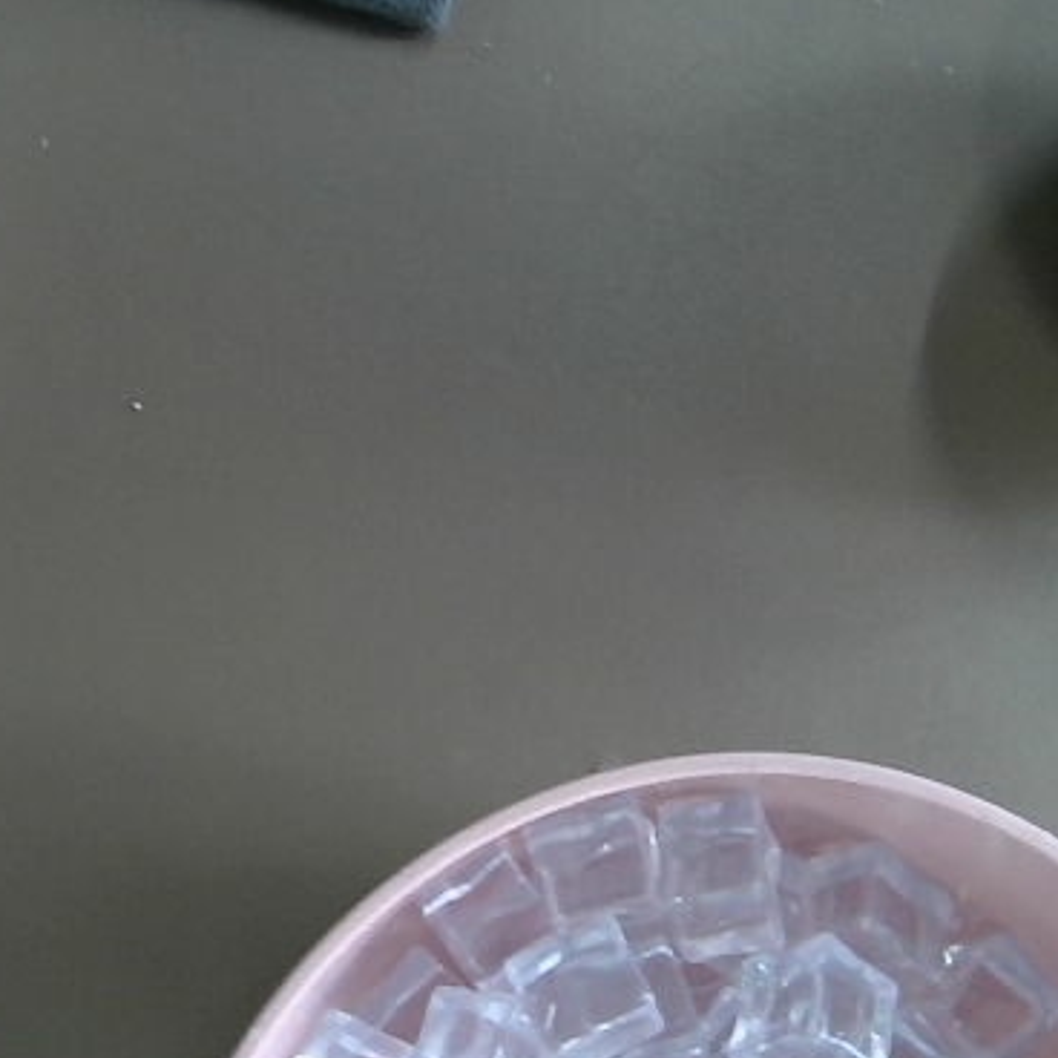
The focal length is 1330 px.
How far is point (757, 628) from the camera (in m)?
0.324
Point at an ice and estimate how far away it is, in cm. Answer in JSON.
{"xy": [817, 1007], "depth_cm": 26.3}
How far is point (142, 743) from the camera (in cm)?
31.2
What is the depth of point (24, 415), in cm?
31.6
